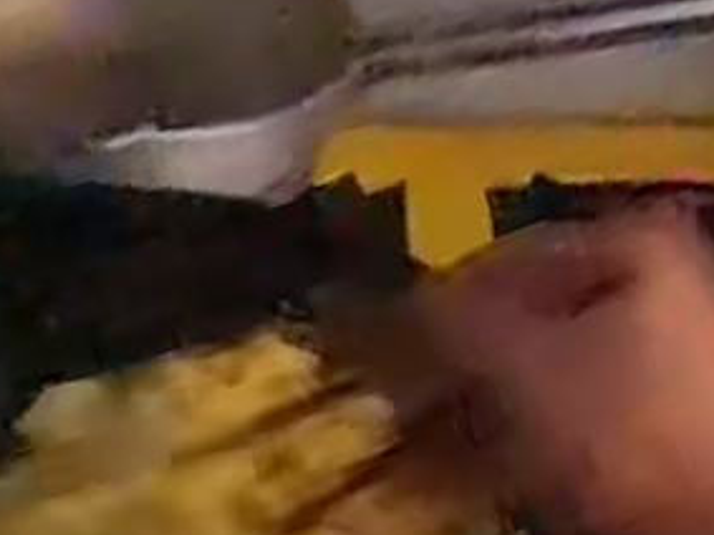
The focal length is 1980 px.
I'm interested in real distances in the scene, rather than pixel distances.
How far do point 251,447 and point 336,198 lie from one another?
0.198 metres

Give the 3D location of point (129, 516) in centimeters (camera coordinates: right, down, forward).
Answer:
(-6.8, 7.5, 60.3)

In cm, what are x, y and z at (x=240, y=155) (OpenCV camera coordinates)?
(-4.3, -4.2, 74.2)

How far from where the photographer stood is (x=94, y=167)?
2.348ft

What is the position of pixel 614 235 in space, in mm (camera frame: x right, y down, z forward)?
(107, -13, 820)

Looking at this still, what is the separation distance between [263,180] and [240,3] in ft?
0.311

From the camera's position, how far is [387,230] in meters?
0.797

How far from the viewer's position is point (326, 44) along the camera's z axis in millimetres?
797

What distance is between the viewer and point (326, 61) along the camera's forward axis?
31.38 inches

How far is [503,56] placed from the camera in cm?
80.6

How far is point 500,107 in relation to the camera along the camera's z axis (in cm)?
80.0

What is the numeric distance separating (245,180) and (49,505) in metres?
0.182

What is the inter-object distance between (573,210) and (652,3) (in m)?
0.091

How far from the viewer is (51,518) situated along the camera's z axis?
602 mm

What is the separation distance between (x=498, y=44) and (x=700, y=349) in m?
0.152

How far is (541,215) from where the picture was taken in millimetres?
817

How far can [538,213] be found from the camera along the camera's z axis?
817 mm

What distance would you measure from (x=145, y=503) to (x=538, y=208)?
0.270 m
